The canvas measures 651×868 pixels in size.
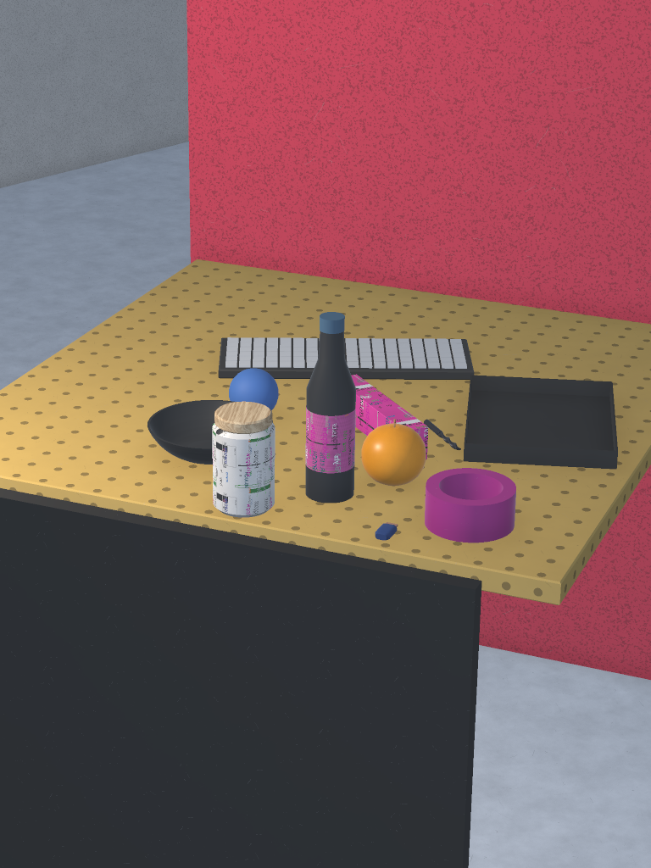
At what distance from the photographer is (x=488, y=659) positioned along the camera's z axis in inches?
132.61

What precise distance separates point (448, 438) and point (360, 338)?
0.360m

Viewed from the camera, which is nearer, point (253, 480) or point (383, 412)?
point (253, 480)

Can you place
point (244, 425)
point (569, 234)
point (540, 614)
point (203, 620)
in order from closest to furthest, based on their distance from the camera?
point (203, 620)
point (244, 425)
point (569, 234)
point (540, 614)

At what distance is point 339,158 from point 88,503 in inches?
35.54

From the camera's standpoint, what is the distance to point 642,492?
3.198 m

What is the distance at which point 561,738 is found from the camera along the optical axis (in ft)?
10.319

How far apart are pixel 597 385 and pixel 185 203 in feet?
10.074

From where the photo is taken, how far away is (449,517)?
2.390 metres

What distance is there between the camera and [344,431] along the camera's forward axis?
8.068 feet

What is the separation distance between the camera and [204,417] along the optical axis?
267.7 cm

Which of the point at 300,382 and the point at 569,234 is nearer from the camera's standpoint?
the point at 300,382

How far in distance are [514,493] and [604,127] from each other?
2.677 feet

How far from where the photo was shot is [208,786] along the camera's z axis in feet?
7.020

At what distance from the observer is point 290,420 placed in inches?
107.49

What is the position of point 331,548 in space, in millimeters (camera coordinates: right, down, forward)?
(7, 134, 2404)

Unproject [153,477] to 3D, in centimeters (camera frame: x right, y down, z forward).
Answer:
(-21.4, 5.4, 255.4)

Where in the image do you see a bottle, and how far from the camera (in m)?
[331,418], 2.447 m
